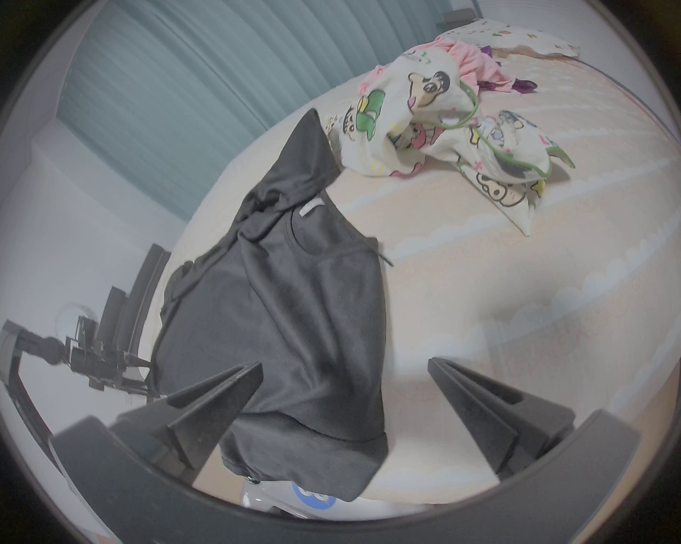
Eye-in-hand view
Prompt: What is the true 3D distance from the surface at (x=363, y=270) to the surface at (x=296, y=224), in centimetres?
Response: 12.0 centimetres

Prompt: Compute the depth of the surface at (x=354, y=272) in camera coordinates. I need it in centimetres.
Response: 14.2 centimetres

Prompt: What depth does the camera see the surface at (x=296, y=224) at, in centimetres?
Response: 21.5 centimetres

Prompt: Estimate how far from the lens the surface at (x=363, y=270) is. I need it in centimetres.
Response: 13.7 centimetres

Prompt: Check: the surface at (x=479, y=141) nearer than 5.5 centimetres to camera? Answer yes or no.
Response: no

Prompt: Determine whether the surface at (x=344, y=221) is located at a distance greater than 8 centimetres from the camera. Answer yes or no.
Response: yes

